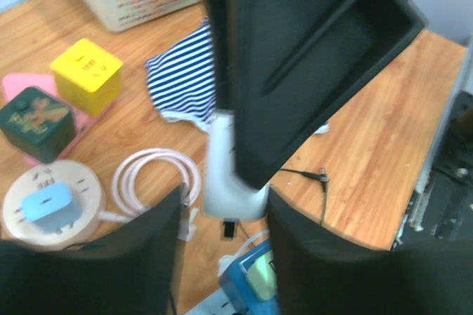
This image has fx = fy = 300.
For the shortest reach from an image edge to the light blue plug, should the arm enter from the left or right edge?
left

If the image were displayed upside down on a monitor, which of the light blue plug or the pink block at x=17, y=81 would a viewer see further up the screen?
the light blue plug

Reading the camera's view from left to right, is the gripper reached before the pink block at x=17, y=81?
no

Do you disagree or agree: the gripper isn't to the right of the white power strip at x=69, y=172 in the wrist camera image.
disagree

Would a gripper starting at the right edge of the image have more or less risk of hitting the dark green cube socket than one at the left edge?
less

